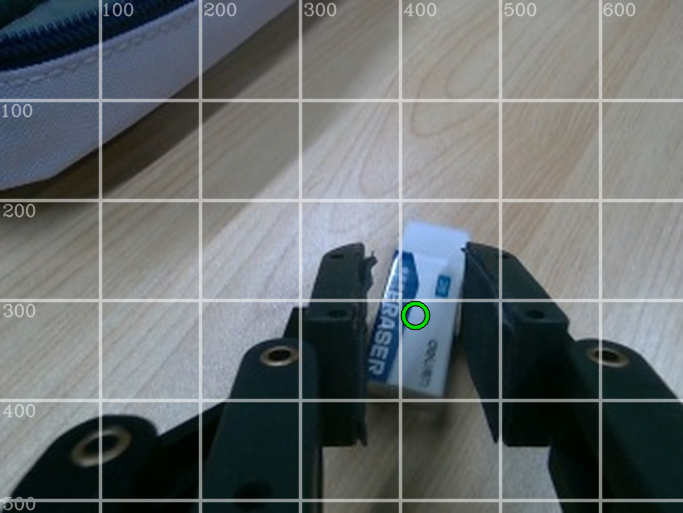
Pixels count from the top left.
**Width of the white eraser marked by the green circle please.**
In reality, the white eraser marked by the green circle is 1.5 cm wide.

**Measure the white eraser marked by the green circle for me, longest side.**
The real-world length of the white eraser marked by the green circle comes to approximately 3.9 cm.

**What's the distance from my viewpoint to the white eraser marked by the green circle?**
The white eraser marked by the green circle appears at a camera distance of 9.4 cm.

